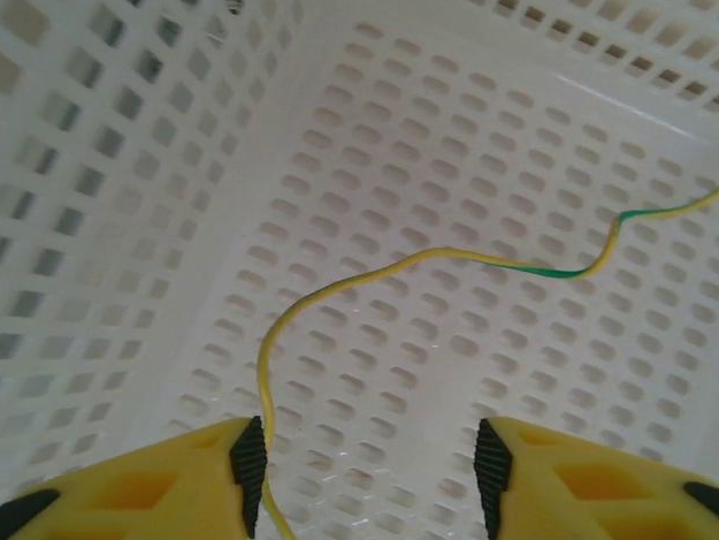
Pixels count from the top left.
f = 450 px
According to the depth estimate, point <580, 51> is 159 millimeters from the camera.
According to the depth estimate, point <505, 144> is 161 millimeters from the camera.
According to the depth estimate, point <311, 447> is 153 millimeters from the camera.
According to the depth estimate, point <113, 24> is 98 millimeters from the camera.
